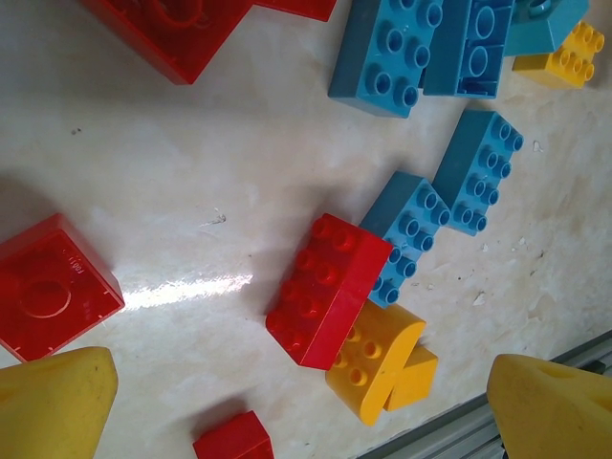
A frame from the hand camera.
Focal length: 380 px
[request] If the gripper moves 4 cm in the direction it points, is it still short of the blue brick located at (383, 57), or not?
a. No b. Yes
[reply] b
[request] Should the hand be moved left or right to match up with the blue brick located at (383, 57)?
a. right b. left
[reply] a
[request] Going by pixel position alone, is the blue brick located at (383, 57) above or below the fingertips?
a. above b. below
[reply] a
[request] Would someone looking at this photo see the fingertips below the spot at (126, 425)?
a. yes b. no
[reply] b
